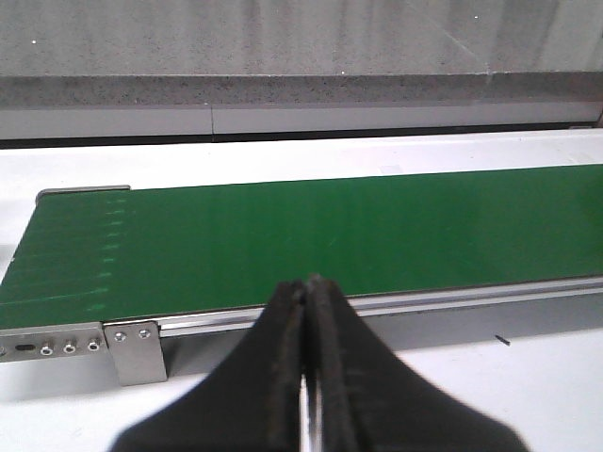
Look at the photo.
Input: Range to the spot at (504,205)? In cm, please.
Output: about 43.4 cm
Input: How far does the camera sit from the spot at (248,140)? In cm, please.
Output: about 64.2 cm
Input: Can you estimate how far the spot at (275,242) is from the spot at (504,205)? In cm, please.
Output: about 22.0 cm
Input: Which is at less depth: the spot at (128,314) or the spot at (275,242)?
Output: the spot at (128,314)
